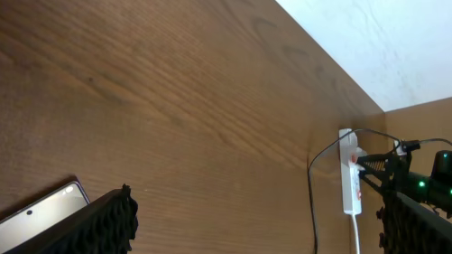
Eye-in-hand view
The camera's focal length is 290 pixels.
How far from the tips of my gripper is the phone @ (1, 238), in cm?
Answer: About 23.8 cm.
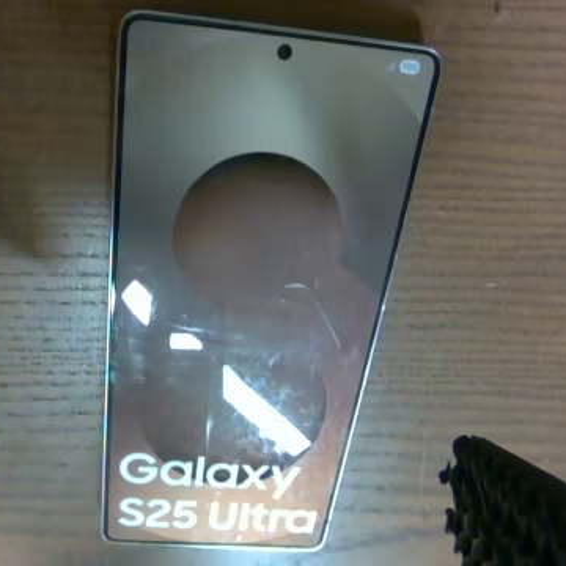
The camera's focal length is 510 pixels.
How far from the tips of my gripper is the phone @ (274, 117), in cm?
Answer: About 8.4 cm.
